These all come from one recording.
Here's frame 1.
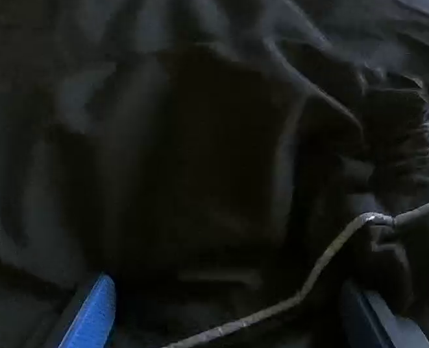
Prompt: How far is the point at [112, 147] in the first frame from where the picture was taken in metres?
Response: Around 0.122 m

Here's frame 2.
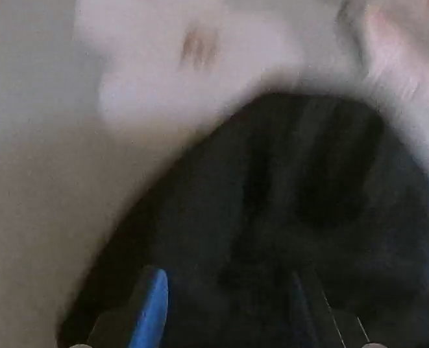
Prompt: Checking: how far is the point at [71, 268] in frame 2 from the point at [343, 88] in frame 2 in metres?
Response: Around 0.284 m

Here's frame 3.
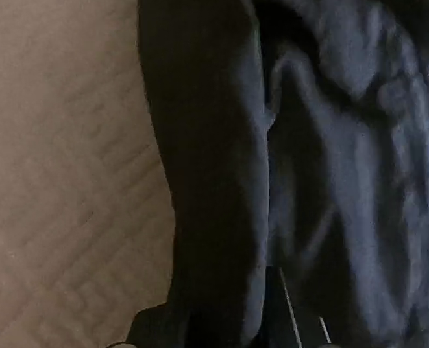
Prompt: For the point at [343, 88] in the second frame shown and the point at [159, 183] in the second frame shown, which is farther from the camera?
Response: The point at [343, 88] in the second frame shown

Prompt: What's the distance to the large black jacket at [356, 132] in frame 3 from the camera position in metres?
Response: Around 0.222 m

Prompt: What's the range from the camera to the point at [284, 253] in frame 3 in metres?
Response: Around 0.170 m

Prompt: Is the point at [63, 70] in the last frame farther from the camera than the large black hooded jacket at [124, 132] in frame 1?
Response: Yes

